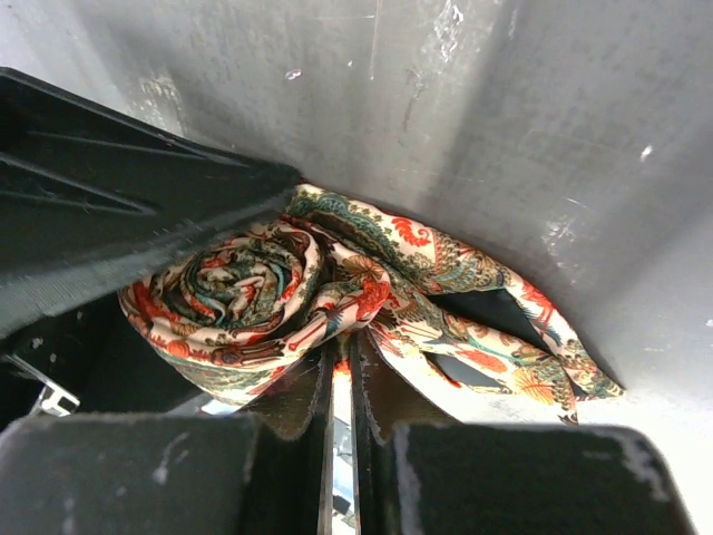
<question>Range to the surface at [544, 145]? Give it in centimetres. Return JSON.</question>
<answer>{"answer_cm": 7.6}</answer>
<question>what is distance between the surface at [544, 145] and the surface at [321, 336]
Give it in centimetres. Return JSON.</question>
<answer>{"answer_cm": 6.6}</answer>
<question>Looking at this photo, what's the depth of the surface at [582, 256]? Give it in centimetres. Return JSON.</question>
<answer>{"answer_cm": 9.1}</answer>
